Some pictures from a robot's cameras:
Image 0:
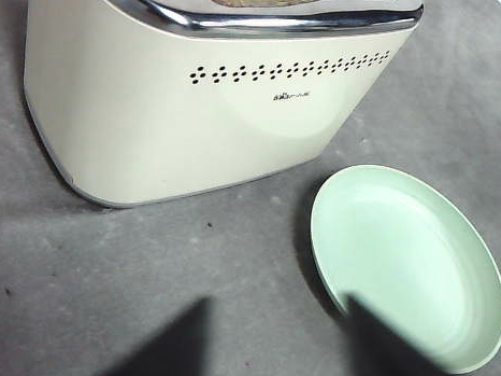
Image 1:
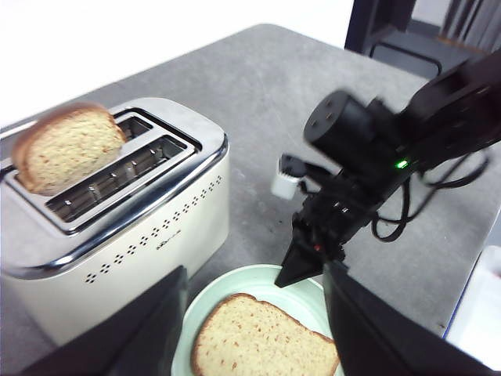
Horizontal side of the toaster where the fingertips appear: right
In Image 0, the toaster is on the left.
